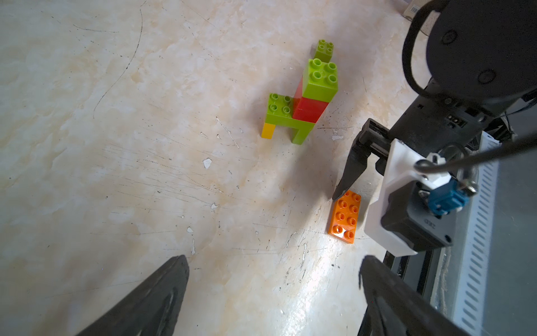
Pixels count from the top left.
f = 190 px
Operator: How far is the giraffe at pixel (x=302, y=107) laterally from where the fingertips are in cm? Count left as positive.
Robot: -3.6
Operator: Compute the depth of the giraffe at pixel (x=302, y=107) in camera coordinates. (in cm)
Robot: 21.4
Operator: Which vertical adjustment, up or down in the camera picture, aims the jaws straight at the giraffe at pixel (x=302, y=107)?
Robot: up
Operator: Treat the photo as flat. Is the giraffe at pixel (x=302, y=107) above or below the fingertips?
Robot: above
